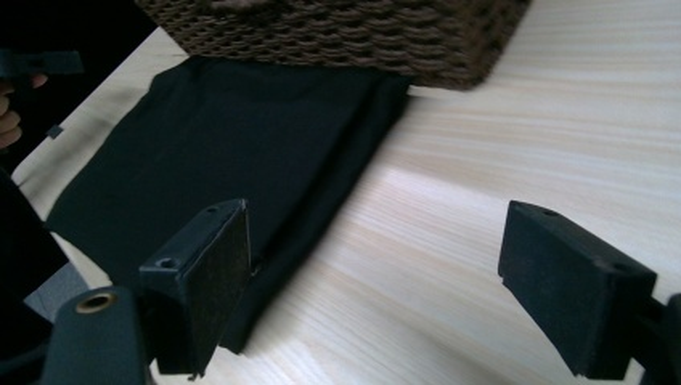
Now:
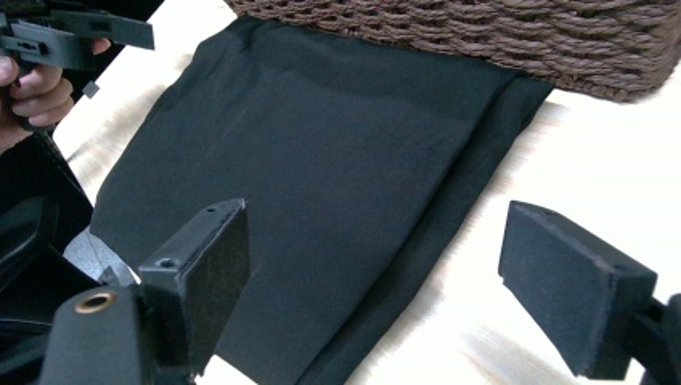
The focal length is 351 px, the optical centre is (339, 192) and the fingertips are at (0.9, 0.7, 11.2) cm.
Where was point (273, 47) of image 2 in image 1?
[217, 75]
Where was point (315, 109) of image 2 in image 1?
[247, 116]
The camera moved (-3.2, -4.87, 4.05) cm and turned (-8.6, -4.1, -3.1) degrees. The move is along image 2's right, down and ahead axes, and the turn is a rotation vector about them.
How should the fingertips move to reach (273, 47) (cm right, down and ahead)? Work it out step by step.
In image 1: (217, 75)
Lens distortion: small
Without the rotation = (217, 75) rotated by (8.6, 4.1, 3.1) degrees = (246, 10)
Disparity in y = 10 - 47 = -37 px
Pixels from centre = 10 - 192 = -182 px
Depth = (focal length * move down - pixels from centre * move ahead) / disparity = (351 * (-4.87) - (-182) * 4.05) / (-37) = (-1709.37 - (-737.1)) / (-37) = -972.27 / (-37) = 26.3 cm
Right of the camera = (x - centre x) * depth / focal length = (273 - 339) * 26.3 / 351 = -4.9 cm
Down from the camera = (y - centre y) * depth / focal length = (47 - 192) * 26.3 / 351 = -10.9 cm
From the fingertips = (right, down, depth) - fingertips = (-4.9, -10.9, 26.3) - (0.9, 0.7, 11.2) = (-5.8, -11.6, 15.1) cm
Between the fingers? no
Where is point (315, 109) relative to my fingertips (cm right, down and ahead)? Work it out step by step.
In image 1: (247, 116)
Lens distortion: small
Without the rotation = (247, 116) rotated by (8.6, 4.1, 3.1) degrees = (276, 56)
Disparity in y = 56 - 109 = -53 px
Pixels from centre = 56 - 192 = -136 px
Depth = (focal length * move down - pixels from centre * move ahead) / disparity = (351 * (-4.87) - (-136) * 4.05) / (-53) = (-1709.37 - (-550.8)) / (-53) = -1158.57 / (-53) = 21.9 cm
Right of the camera = (x - centre x) * depth / focal length = (315 - 339) * 21.9 / 351 = -1.5 cm
Down from the camera = (y - centre y) * depth / focal length = (109 - 192) * 21.9 / 351 = -5.2 cm
From the fingertips = (right, down, depth) - fingertips = (-1.5, -5.2, 21.9) - (0.9, 0.7, 11.2) = (-2.4, -5.9, 10.7) cm
Between the fingers? no
